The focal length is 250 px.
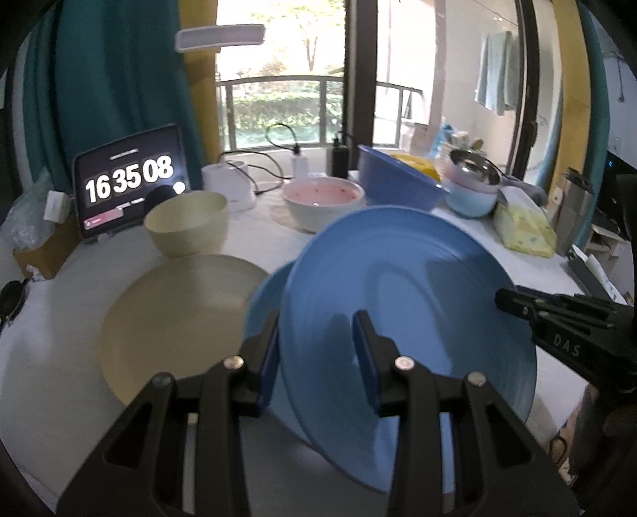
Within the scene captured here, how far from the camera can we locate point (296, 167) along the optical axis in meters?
0.426

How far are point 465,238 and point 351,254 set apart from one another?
0.334 feet

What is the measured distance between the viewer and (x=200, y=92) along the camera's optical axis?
34.3cm

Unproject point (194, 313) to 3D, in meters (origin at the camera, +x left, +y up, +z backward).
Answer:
(0.125, -0.058, -0.224)

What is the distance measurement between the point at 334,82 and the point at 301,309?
6.881 feet

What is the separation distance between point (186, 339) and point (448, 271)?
9.28 inches

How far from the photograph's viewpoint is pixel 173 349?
0.186 metres

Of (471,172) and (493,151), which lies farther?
(493,151)

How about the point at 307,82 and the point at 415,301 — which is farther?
the point at 307,82

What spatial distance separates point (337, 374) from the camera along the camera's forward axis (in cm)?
10.6

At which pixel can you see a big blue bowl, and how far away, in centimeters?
(398,183), 30.2 centimeters

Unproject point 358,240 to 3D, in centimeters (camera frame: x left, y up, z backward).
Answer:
(-2.8, 1.1, -16.4)

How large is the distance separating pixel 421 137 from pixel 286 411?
2.394 m

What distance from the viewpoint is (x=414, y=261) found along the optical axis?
17.1 centimetres

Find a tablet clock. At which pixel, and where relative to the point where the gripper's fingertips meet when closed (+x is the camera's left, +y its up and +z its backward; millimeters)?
(127,179), offset (351, 180, -206)

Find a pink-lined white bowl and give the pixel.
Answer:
(322,203)

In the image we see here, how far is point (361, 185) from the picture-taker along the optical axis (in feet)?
1.164

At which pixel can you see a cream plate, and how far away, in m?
(175, 322), 0.211 m

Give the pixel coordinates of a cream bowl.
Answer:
[187,226]

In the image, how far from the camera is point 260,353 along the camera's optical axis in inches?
3.27

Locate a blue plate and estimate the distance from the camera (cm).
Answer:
(410,302), 15.2 cm

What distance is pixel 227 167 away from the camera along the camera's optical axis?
0.411m

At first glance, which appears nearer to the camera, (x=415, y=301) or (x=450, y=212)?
(x=415, y=301)
